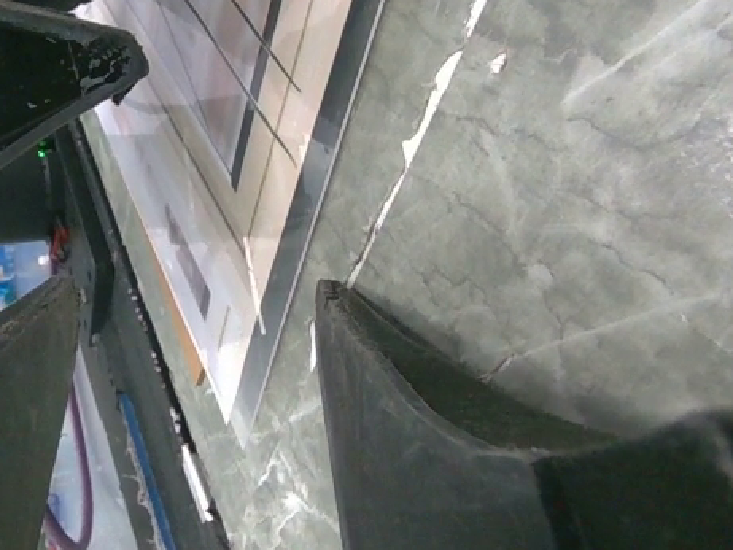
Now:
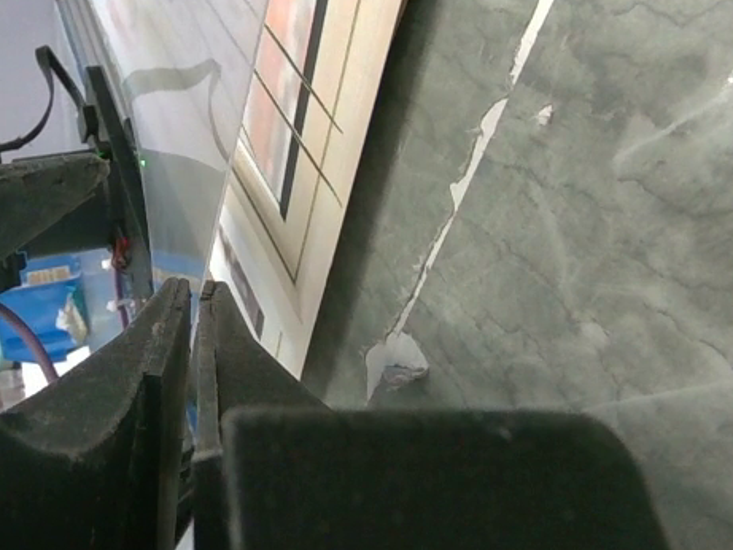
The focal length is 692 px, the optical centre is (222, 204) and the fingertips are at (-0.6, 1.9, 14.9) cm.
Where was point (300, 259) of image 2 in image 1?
[250, 230]
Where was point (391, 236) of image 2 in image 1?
[342, 200]
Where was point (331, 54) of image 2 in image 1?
[293, 12]
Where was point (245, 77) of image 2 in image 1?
[204, 47]
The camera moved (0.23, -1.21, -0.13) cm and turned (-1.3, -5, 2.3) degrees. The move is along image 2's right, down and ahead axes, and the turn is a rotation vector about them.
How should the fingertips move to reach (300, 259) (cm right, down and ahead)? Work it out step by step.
Same point in image 1: (250, 230)
Lens distortion: small
Without the rotation = (250, 230) rotated by (1.3, 5, -2.3) degrees = (312, 212)
Parallax in y = 212 - 259 = -47 px
Pixels from centre = 212 - 204 = 8 px
Depth = (focal length · move down - pixels from centre · move ahead) / parallax = (692 · (-1.21) - 8 · (-0.13)) / (-47) = (-837.32 - (-1.04)) / (-47) = -836.28 / (-47) = 17.8 cm
Right of the camera = (x - centre x) · depth / focal length = (300 - 222) · 17.8 / 692 = 2.0 cm
Down from the camera = (y - centre y) · depth / focal length = (259 - 204) · 17.8 / 692 = 1.4 cm
From the fingertips = (right, down, depth) - fingertips = (2.0, 1.4, 17.8) - (-0.6, 1.9, 14.9) = (2.6, -0.5, 2.9) cm
Would the fingertips close on that exact spot? no
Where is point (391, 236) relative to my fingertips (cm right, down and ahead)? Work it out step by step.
Same point in image 1: (342, 200)
Lens distortion: small
Without the rotation = (342, 200) rotated by (1.3, 5, -2.3) degrees = (405, 178)
Parallax in y = 178 - 236 = -58 px
Pixels from centre = 178 - 204 = -26 px
Depth = (focal length · move down - pixels from centre · move ahead) / parallax = (692 · (-1.21) - (-26) · (-0.13)) / (-58) = (-837.32 - 3.38) / (-58) = -840.7 / (-58) = 14.5 cm
Right of the camera = (x - centre x) · depth / focal length = (391 - 222) · 14.5 / 692 = 3.5 cm
Down from the camera = (y - centre y) · depth / focal length = (236 - 204) · 14.5 / 692 = 0.7 cm
From the fingertips = (right, down, depth) - fingertips = (3.5, 0.7, 14.5) - (-0.6, 1.9, 14.9) = (4.1, -1.2, -0.4) cm
Would the fingertips close on that exact spot? maybe
